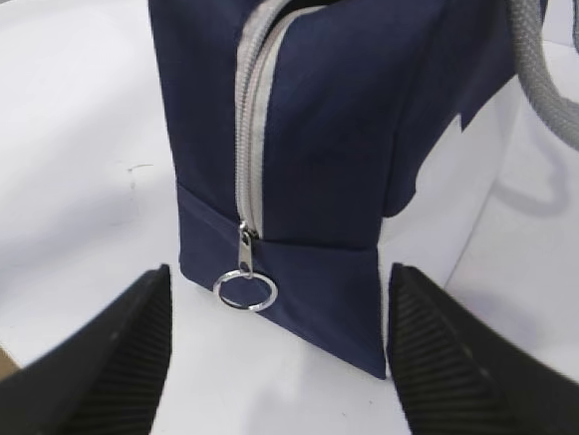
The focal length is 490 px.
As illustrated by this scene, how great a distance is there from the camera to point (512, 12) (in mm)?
172

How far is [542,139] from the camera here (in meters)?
0.430

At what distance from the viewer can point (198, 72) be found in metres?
0.179

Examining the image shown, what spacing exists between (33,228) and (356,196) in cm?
26.8

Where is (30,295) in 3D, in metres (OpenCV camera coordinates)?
(-0.165, 0.050, 0.313)

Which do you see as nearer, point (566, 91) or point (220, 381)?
point (220, 381)

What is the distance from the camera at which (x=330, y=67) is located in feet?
0.511

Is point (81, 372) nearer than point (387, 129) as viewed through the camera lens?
Yes

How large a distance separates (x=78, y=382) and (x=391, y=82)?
124 millimetres

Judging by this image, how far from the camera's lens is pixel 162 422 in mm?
259

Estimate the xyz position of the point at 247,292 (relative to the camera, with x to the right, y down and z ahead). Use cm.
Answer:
(-2.2, 3.9, 25.5)

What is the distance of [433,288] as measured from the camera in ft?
0.343

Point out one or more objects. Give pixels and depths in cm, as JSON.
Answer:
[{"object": "lunch bag", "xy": [331, 125], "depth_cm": 16.4}]

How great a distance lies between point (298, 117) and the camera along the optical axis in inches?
6.47

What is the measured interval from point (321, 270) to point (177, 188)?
3.15 inches

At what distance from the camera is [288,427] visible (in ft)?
0.835

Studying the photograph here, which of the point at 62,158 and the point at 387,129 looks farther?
the point at 62,158

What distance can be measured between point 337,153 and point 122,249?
8.55 inches
